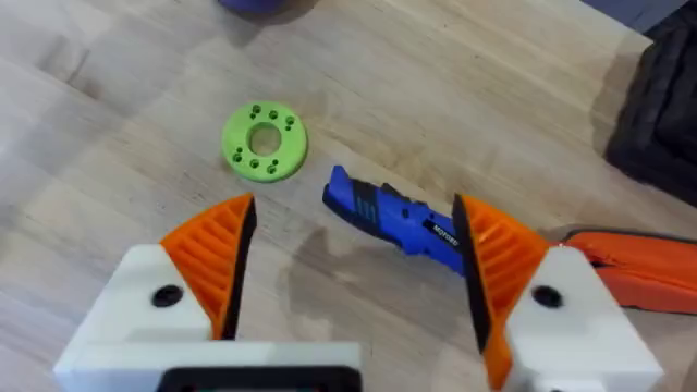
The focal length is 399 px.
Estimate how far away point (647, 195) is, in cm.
46.5
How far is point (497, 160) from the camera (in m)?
0.459
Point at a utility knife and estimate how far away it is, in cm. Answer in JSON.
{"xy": [392, 219], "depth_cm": 40.2}
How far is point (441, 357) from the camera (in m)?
0.423
